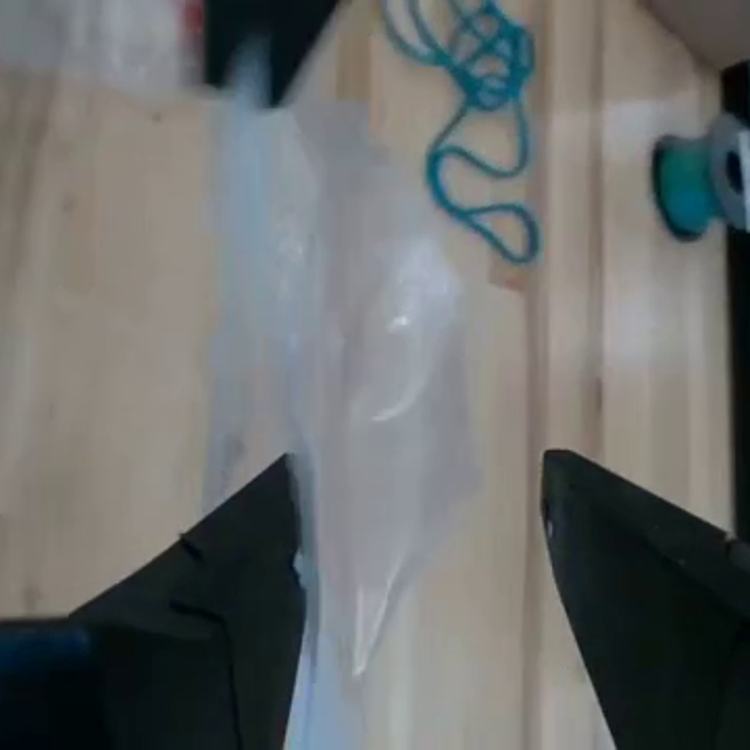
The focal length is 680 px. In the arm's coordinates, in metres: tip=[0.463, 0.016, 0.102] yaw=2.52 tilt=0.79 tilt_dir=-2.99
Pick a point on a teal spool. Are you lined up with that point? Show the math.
Teal spool: at (682, 157)
Going straight down, the gripper lands at: (176, 483)
Offset right in the image ≈ 0.286 m
Offset up in the image ≈ 0.184 m
Image right, in the arm's axes = (cos(yaw), sin(yaw)) = (cos(2.52), sin(2.52)) = (-0.813, 0.582)
Image up, in the arm's axes = (-sin(yaw), cos(yaw)) = (-0.582, -0.813)
Move = offset right × image right + offset up × image up = 0.286 × (-0.813, 0.582) + 0.184 × (-0.582, -0.813) = (-0.340, 0.017) m
Goal = tip + move = (0.463, 0.016) + (-0.340, 0.017) = (0.123, 0.033) m
Length of the move = √((-0.340)² + 0.017²) = 0.340 m
Lined up (within 0.02 m)? 0.340 ≥ 0.02, so no
